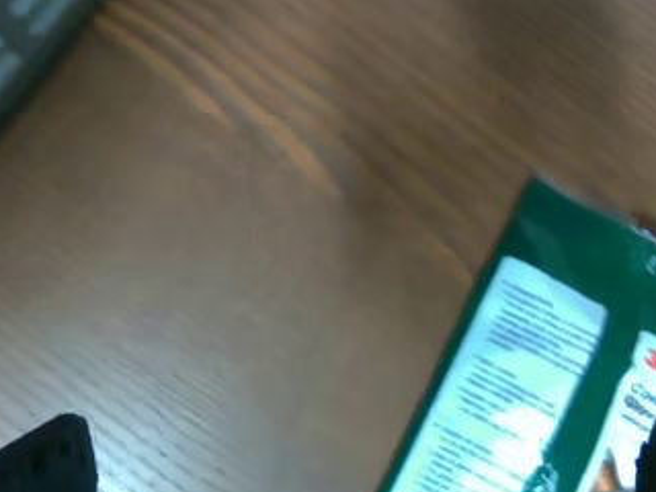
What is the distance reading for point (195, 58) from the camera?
0.991ft

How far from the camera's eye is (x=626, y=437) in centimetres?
28.5

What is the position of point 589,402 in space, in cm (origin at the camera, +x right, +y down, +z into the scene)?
(11.4, 6.8, 28.6)

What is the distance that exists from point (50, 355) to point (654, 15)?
327 millimetres

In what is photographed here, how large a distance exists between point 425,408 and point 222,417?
0.087 meters

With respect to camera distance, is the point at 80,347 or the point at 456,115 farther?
the point at 456,115

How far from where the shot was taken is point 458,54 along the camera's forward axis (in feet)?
1.023

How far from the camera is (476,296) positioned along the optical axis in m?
0.298

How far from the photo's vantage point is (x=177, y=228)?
29.5 centimetres

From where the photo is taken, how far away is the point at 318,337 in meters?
0.295

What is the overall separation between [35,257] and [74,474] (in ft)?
0.706

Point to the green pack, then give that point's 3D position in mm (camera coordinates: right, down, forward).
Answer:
(601, 404), at (119, 69, 286)

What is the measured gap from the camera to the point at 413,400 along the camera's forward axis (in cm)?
29.5

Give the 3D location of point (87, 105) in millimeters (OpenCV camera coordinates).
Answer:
(-106, -62, 297)

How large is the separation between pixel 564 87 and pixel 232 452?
0.746 ft

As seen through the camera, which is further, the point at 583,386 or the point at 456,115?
the point at 456,115

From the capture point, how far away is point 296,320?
295 millimetres
